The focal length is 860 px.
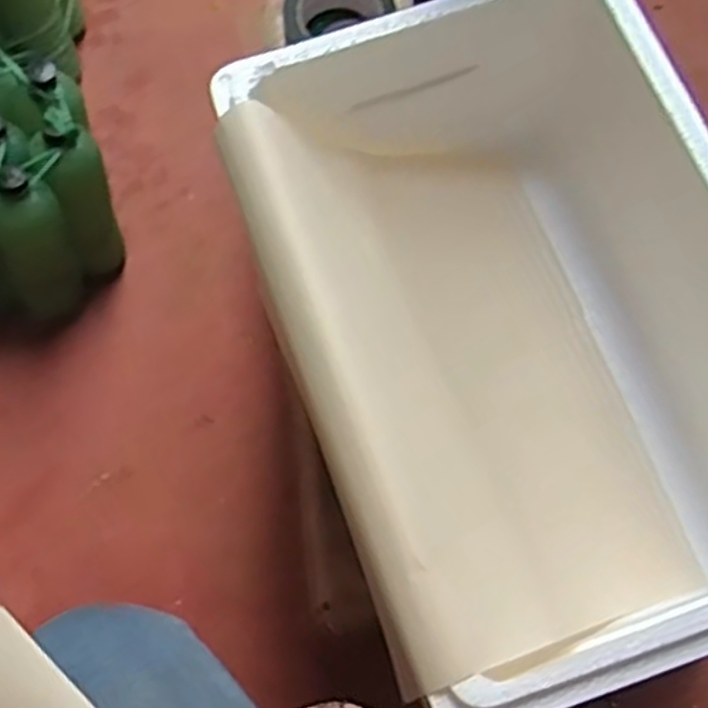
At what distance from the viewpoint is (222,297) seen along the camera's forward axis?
106.4 centimetres

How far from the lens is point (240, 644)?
2.928ft

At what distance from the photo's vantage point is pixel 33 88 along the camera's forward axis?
0.888m

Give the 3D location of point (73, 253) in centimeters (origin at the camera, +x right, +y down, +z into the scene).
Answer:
(-31.3, -11.1, 97.1)

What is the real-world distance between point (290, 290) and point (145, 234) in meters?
0.572

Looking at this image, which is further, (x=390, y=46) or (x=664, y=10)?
(x=664, y=10)

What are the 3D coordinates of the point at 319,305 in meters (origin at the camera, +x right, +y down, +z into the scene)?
(-0.021, -0.029, 0.539)

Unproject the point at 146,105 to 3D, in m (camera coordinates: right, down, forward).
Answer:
(-0.279, -0.331, 1.188)

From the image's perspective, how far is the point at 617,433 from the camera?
67.7 cm

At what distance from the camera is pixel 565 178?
2.327 ft

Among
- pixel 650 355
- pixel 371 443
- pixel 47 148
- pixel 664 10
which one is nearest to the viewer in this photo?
pixel 371 443

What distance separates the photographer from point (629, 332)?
2.242 ft

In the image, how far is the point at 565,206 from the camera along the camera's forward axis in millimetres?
718

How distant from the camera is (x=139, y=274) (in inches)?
41.86

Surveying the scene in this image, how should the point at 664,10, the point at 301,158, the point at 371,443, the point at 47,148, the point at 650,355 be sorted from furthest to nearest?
the point at 664,10 → the point at 47,148 → the point at 650,355 → the point at 301,158 → the point at 371,443

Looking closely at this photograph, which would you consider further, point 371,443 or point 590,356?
point 590,356

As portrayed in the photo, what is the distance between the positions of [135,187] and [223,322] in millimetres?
211

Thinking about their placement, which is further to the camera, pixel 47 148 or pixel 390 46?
pixel 47 148

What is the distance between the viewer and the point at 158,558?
94.4 centimetres

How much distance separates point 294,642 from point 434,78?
562 millimetres

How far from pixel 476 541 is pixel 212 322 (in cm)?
60.4

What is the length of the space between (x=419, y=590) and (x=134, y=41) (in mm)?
968

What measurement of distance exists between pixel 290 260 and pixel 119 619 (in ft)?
0.792
